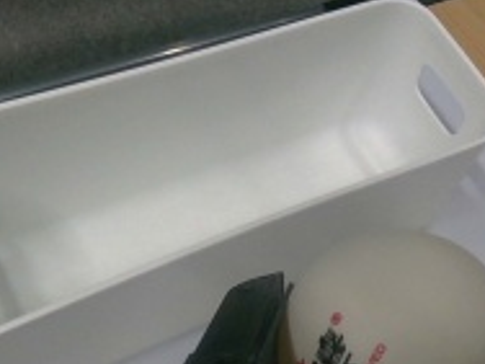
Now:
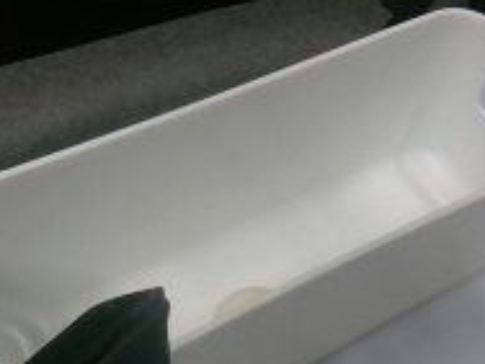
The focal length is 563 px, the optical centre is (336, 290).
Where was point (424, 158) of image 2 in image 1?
[366, 129]
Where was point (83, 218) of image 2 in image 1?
[46, 158]
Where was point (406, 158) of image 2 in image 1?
[349, 128]
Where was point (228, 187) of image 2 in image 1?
[182, 140]
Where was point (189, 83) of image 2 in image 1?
[153, 20]
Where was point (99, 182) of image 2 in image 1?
[62, 127]
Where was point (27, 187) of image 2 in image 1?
out of view
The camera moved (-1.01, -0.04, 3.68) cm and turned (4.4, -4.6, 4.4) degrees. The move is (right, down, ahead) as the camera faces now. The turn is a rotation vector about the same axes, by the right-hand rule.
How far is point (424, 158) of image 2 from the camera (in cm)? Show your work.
Match in image 1: (366, 129)
Lens distortion: small
With the camera's turn undone = (366, 129) rotated by (-4.4, 4.6, -4.4) degrees = (400, 170)
Shift in x = 400 − 424 = -24 px
Pixels from centre = 400 − 336 = 64 px
Depth = (focal length × move right − pixels from centre × move ahead) ÷ shift = (563 × (-1.01) − 64 × 3.68) ÷ (-24) = (-568.63 − 235.52) ÷ (-24) = -804.15 ÷ (-24) = 33.5 cm
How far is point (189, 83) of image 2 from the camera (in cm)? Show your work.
Match in image 1: (153, 20)
Lens distortion: small
With the camera's turn undone = (153, 20) rotated by (-4.4, 4.6, -4.4) degrees = (189, 89)
Shift in y = 89 − 83 = 6 px, too small to triangulate
Depth by eye ≈ 130.7 cm
